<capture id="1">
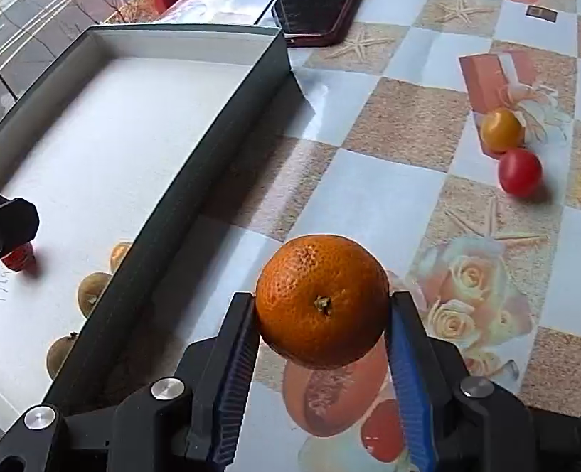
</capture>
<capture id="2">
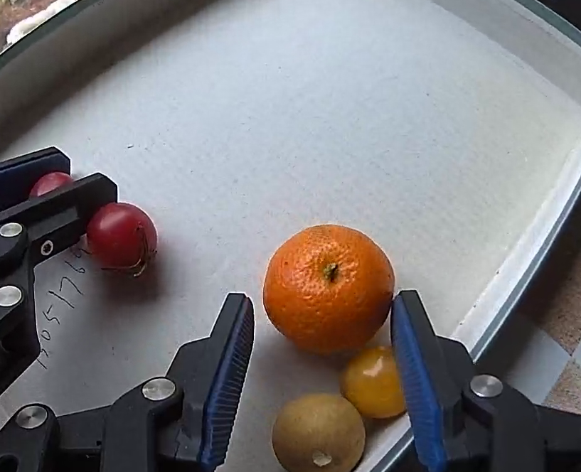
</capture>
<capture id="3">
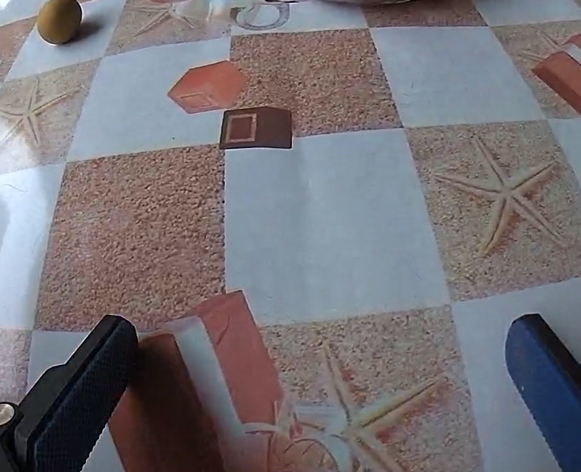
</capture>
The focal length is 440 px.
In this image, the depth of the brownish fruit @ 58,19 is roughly 18 cm.
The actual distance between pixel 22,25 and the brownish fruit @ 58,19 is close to 6 cm.
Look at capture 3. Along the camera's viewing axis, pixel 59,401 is 7 cm out.
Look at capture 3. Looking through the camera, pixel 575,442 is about 7 cm away.
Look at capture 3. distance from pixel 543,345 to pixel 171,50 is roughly 18 cm
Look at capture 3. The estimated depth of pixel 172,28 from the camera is 19 cm.
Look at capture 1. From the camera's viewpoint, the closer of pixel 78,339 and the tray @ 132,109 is pixel 78,339.
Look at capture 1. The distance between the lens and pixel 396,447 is 15 cm.
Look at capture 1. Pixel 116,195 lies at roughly 26 cm from the camera.
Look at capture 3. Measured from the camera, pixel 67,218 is 14 cm away.
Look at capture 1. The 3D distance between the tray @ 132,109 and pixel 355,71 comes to 17 cm.
